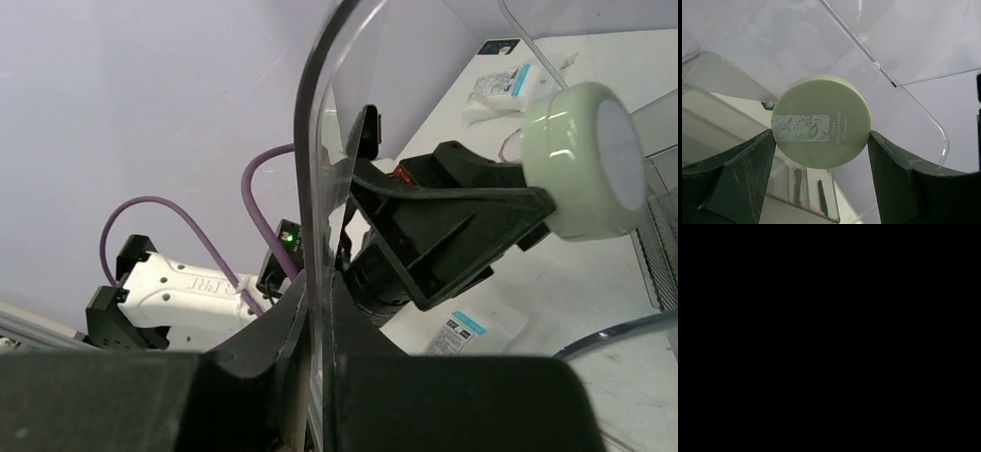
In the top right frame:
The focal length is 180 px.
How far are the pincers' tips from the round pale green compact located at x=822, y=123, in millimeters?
The gap is 19 millimeters.
